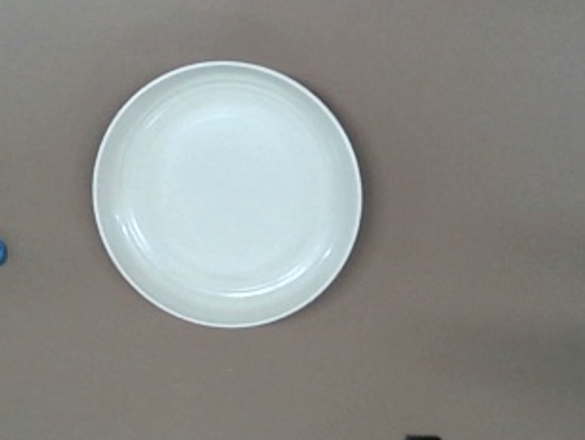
By my estimate, the beige plate @ (228, 194) is 56.0cm from the camera.
The depth of the spot at (520, 240) is 55.1cm.
Relative to the camera, the spot at (343, 111) sits at a depth of 54.1cm.
The distance from the camera to the spot at (455, 106) is 53.2cm.
Measured from the camera, the spot at (515, 358) is 57.3cm away.
From the viewpoint of this photo, the spot at (438, 343) is 57.6cm away.
